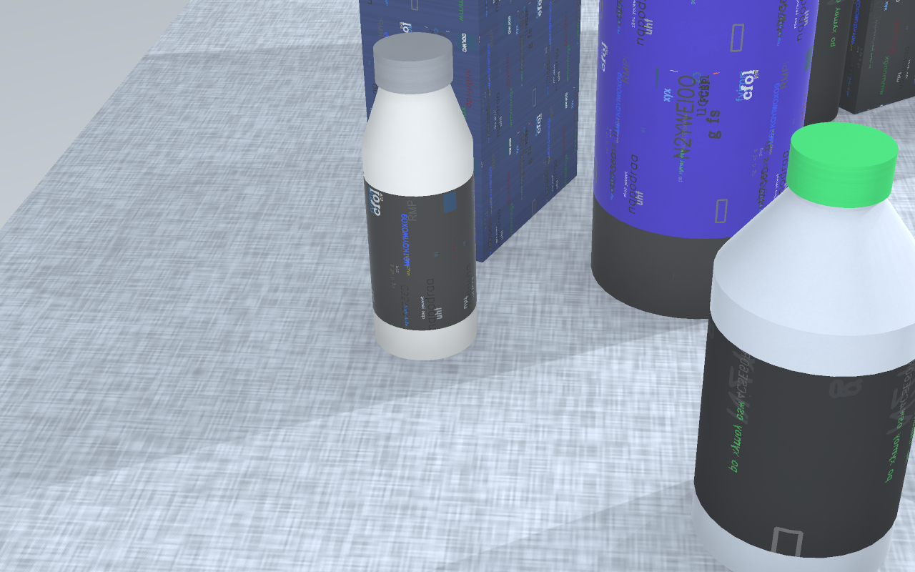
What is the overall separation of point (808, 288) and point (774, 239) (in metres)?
0.019

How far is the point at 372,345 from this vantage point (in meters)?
0.548

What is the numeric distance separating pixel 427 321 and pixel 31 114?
223.9cm

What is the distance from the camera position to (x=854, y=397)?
37.9 cm

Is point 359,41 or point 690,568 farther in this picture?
point 359,41

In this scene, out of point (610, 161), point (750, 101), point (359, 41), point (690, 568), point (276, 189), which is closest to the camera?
point (690, 568)

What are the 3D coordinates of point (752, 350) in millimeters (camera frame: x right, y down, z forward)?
(88, 19, 385)

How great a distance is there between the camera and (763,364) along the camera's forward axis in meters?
0.383

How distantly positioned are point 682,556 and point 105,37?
8.933ft

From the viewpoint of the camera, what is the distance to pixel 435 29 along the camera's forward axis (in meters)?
0.554

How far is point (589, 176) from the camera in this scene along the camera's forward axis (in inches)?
26.61

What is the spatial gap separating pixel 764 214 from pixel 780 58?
0.443 ft

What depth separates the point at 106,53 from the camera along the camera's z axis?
2.847 m

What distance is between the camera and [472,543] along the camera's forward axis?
0.444 meters

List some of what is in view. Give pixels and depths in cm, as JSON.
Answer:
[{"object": "bottle", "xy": [419, 201], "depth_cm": 49.9}]

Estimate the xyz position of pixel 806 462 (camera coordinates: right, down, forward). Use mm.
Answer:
(106, 54, 393)

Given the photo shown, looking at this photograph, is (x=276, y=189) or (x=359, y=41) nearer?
(x=276, y=189)

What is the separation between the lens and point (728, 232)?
0.537m
